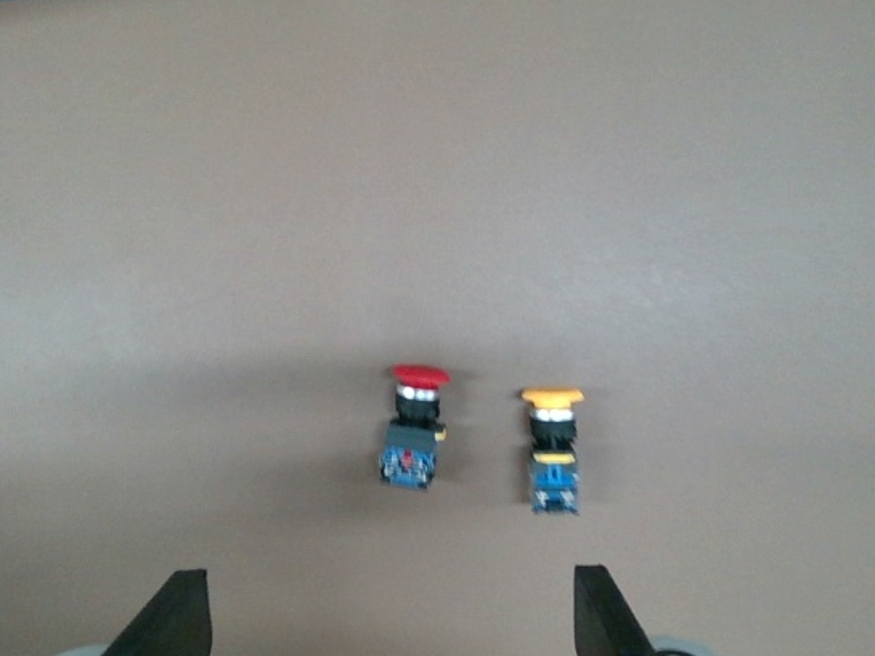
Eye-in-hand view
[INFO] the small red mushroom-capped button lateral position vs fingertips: right 0.009 m
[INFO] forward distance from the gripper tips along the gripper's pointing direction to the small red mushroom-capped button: 0.242 m
